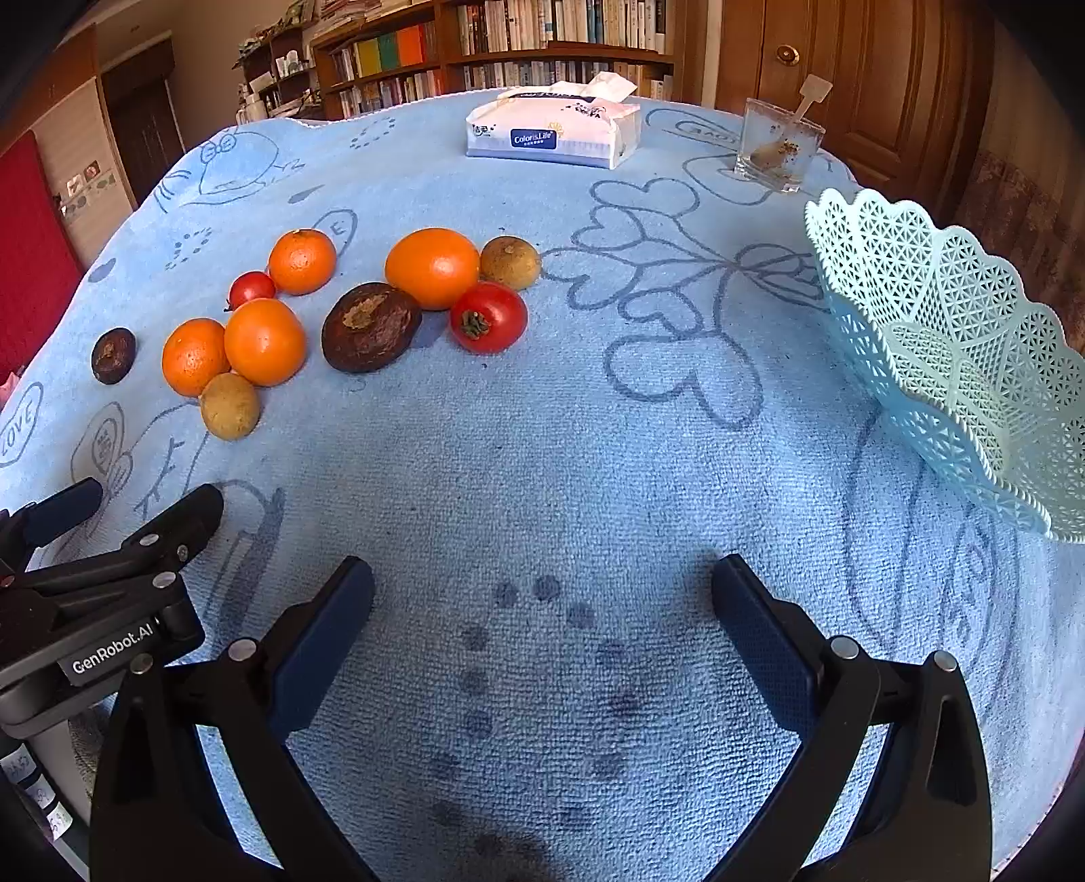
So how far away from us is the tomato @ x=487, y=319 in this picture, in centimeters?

14.1 centimeters

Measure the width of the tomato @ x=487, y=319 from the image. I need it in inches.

1.1 inches

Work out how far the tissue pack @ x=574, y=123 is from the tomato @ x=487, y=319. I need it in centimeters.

21.5 centimeters

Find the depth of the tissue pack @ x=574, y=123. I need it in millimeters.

236 millimeters

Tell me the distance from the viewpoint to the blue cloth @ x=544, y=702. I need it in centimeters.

8.7 centimeters

